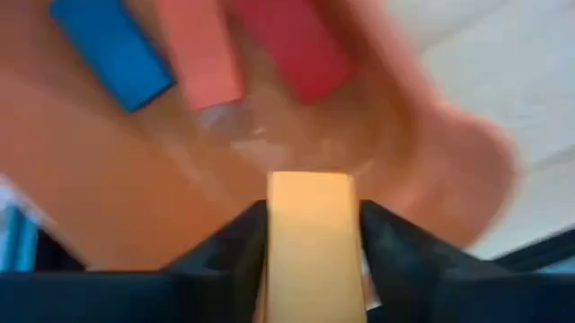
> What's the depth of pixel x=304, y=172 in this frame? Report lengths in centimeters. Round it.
Maybe 10 centimeters.
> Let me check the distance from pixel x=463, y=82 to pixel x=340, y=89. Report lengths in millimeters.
Estimated: 69 millimeters.
